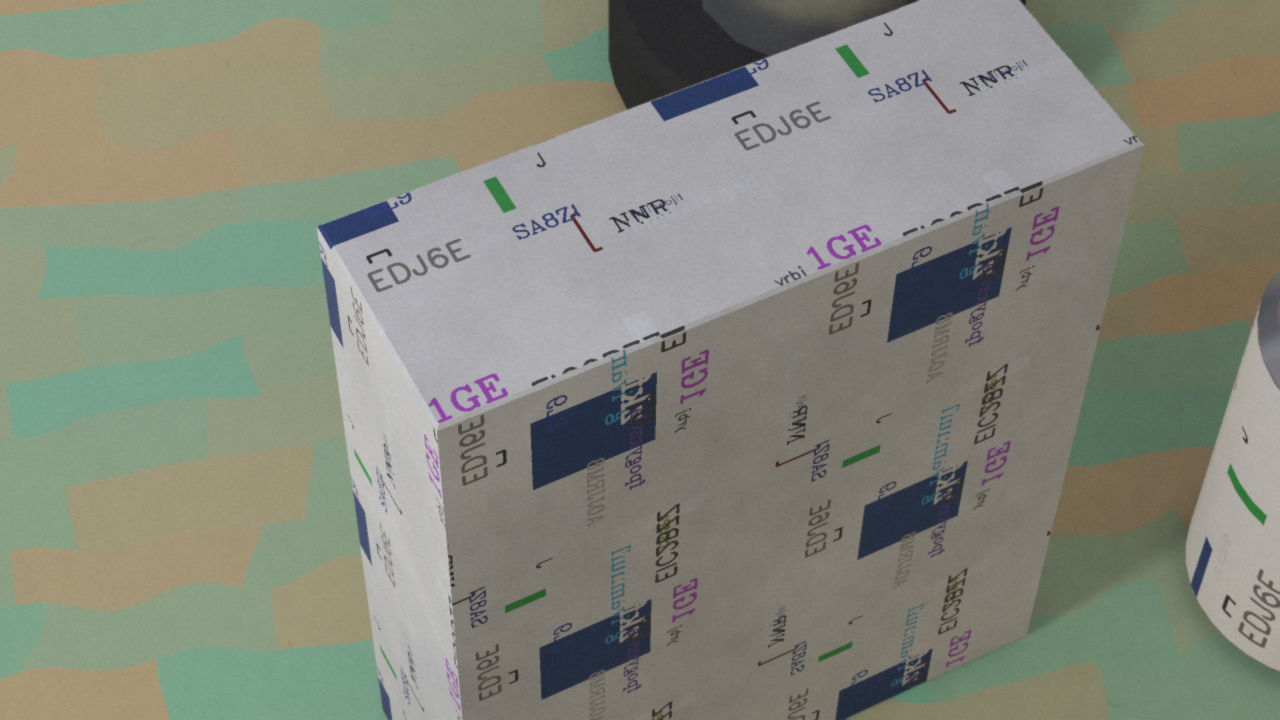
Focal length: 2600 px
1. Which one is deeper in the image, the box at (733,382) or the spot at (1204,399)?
The spot at (1204,399), by depth.
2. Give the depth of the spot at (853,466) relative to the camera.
Estimated at 594 millimetres.
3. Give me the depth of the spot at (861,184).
I'd estimate 544 millimetres.
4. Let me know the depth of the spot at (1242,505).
I'd estimate 668 millimetres.
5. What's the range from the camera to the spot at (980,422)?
Close to 608 millimetres.
